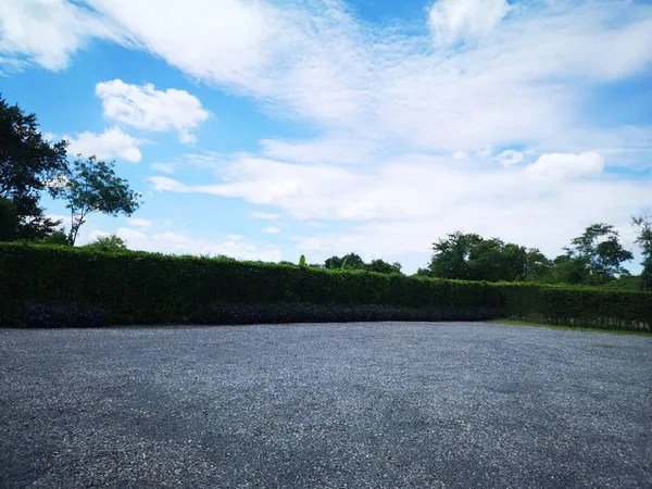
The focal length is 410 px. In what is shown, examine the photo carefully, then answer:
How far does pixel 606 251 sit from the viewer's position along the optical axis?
4425 cm

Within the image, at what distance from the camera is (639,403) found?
584cm

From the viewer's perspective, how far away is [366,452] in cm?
360

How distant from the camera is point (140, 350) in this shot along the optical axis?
730cm

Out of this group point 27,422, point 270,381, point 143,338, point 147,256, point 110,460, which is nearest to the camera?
point 110,460

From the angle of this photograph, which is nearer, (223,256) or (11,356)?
(11,356)

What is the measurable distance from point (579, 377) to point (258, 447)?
6.13m

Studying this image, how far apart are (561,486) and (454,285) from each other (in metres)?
17.7

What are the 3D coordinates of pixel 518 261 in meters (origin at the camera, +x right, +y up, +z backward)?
(19.05, -1.66, -40.88)

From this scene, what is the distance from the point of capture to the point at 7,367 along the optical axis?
570cm

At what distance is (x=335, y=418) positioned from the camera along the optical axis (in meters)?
4.28

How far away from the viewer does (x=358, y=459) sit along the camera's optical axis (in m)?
3.48

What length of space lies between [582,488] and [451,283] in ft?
57.3

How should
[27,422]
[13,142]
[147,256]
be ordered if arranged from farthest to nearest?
[13,142], [147,256], [27,422]

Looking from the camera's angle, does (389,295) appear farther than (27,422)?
Yes

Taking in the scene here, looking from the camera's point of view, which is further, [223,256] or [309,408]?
[223,256]

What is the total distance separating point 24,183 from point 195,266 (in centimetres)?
2543

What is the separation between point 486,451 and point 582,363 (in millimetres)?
6125

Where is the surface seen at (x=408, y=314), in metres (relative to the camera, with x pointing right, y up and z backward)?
(3.48, -2.97, -17.56)

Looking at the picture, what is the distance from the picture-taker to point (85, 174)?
37.0 m

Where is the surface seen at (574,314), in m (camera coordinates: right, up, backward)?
(11.89, -3.36, -19.81)

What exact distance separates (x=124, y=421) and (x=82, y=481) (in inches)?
40.6

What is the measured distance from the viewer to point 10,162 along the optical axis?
28.4 metres
